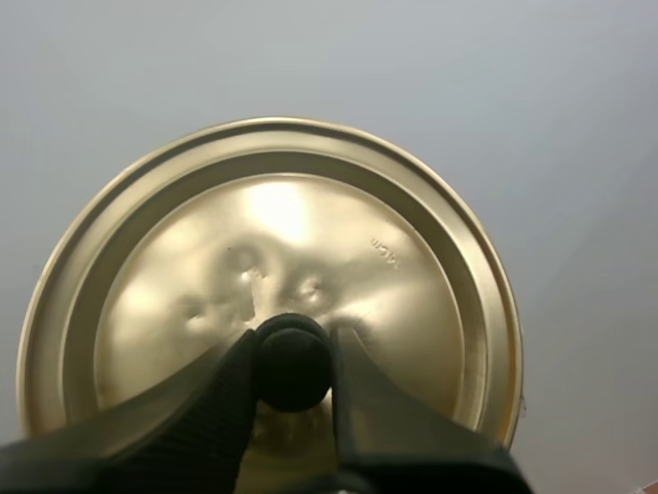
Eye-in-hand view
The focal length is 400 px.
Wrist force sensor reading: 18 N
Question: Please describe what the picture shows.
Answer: A dark gripper reaches over a round, gold-coloured metal lid with a dark knob, which rests on a plain pale grey surface.

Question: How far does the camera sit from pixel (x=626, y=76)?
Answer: 0.446 metres

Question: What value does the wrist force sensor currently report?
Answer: The wrist force sensor reports 18 N.

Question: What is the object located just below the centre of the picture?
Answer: It is a dark, rounded knob.

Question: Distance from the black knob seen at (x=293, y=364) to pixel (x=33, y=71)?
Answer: 0.408 metres

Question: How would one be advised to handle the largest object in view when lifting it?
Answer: Grip its central knob firmly.

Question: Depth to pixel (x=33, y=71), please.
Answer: 0.360 metres

